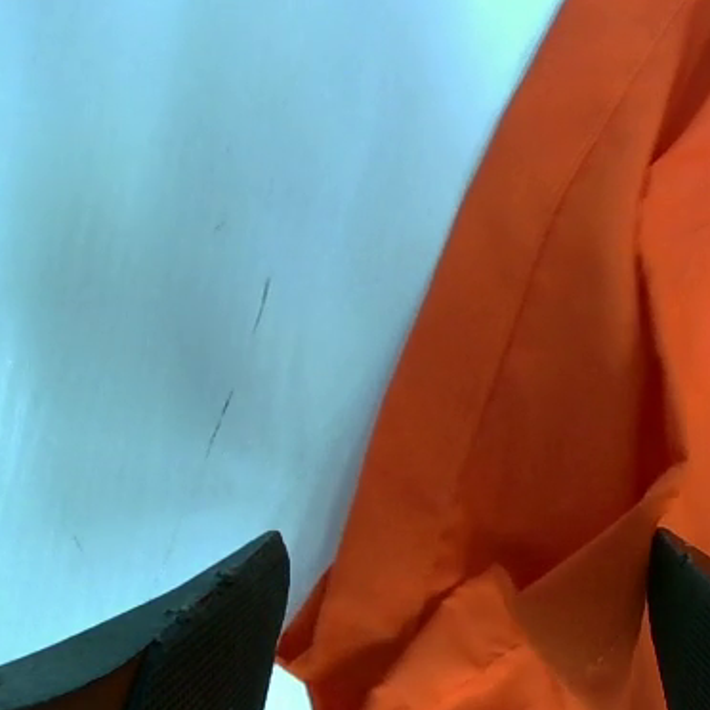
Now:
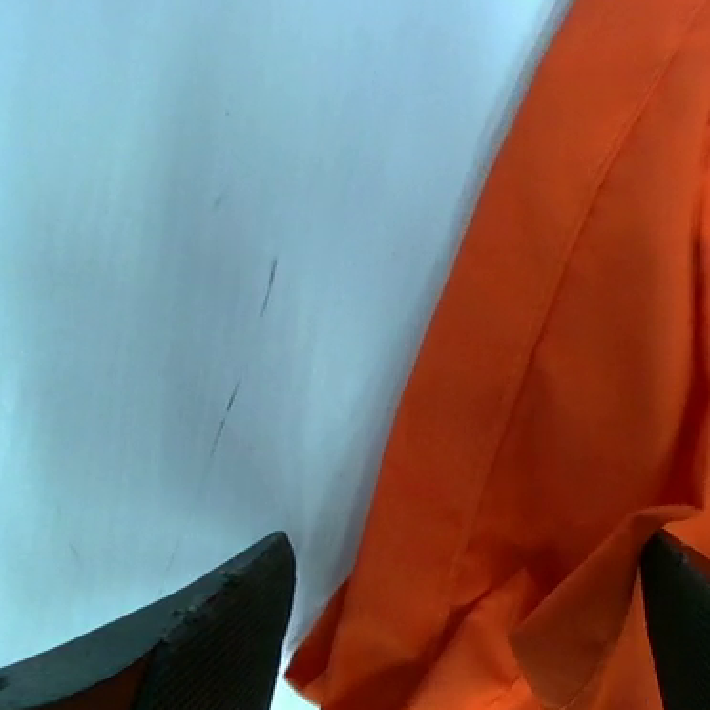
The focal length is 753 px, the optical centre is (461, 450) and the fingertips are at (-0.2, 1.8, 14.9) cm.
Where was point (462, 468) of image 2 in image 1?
[433, 468]
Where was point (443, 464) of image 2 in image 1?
[417, 465]
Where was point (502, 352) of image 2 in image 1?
[474, 360]
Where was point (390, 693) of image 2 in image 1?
[368, 668]
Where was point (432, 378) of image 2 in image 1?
[411, 384]
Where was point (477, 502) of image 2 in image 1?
[452, 495]
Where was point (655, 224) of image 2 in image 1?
[604, 246]
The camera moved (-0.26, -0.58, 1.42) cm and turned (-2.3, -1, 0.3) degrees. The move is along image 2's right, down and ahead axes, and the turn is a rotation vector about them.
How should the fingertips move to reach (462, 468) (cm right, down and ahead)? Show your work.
Same point in image 1: (433, 468)
Lens distortion: small
Corrected for the turn = (433, 468) rotated by (2.3, 1, -0.3) degrees = (446, 438)
Disparity in y = 438 - 468 = -30 px
Pixels from centre = 438 - 450 = -12 px
Depth = (focal length · move down - pixels from centre · move ahead) / disparity = (753 · (-0.58) - (-12) · 1.42) / (-30) = (-436.74 - (-17.04)) / (-30) = -419.7 / (-30) = 14.0 cm
Right of the camera = (x - centre x) · depth / focal length = (462 - 461) · 14.0 / 753 = 0.0 cm
Down from the camera = (y - centre y) · depth / focal length = (468 - 450) · 14.0 / 753 = 0.3 cm
From the fingertips = (right, down, depth) - fingertips = (0.0, 0.3, 14.0) - (-0.2, 1.8, 14.9) = (0.2, -1.5, -0.9) cm
Between the fingers? maybe
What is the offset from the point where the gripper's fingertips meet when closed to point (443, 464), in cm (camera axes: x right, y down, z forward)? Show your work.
Same point in image 1: (417, 465)
Lens distortion: small
Corrected for the turn = (417, 465) rotated by (2.3, 1, -0.3) degrees = (430, 435)
Disparity in y = 435 - 464 = -29 px
Pixels from centre = 435 - 450 = -15 px
Depth = (focal length · move down - pixels from centre · move ahead) / disparity = (753 · (-0.58) - (-15) · 1.42) / (-29) = (-436.74 - (-21.3)) / (-29) = -415.44 / (-29) = 14.3 cm
Right of the camera = (x - centre x) · depth / focal length = (443 - 461) · 14.3 / 753 = -0.3 cm
Down from the camera = (y - centre y) · depth / focal length = (464 - 450) · 14.3 / 753 = 0.3 cm
From the fingertips = (right, down, depth) - fingertips = (-0.3, 0.3, 14.3) - (-0.2, 1.8, 14.9) = (-0.1, -1.5, -0.6) cm
Between the fingers? maybe
